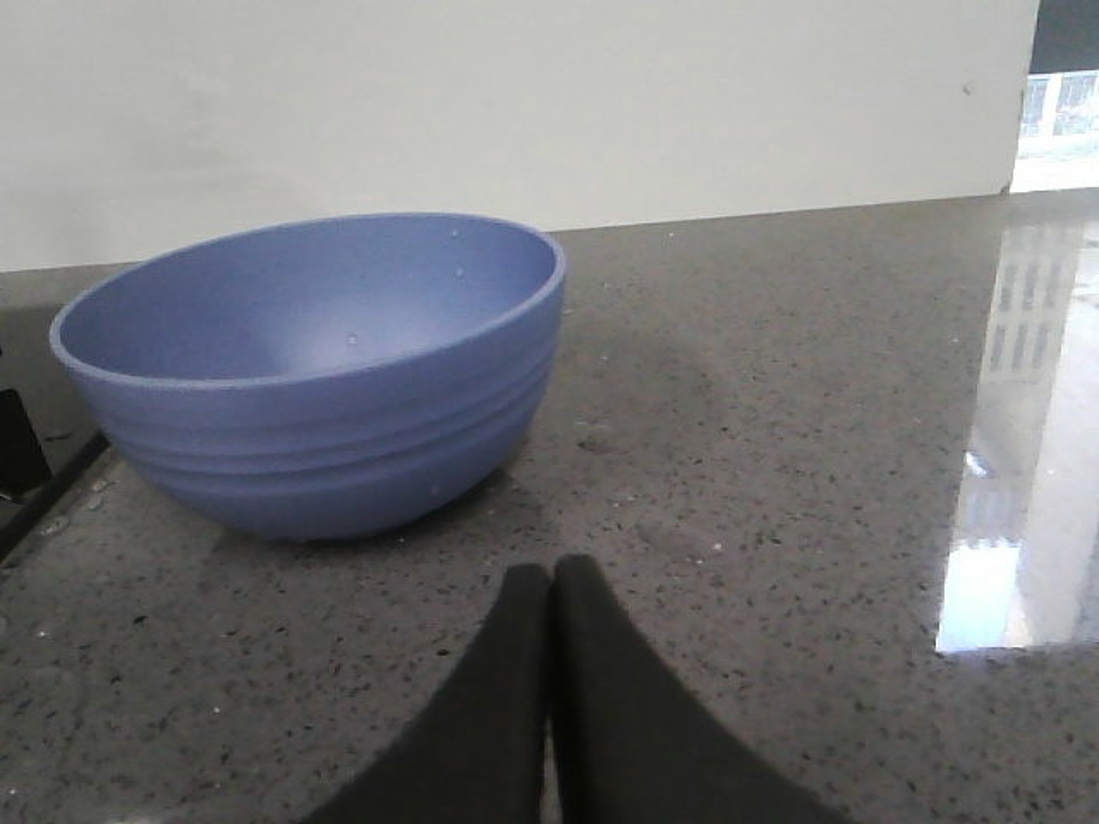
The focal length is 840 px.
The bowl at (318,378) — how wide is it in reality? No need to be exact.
121 mm.

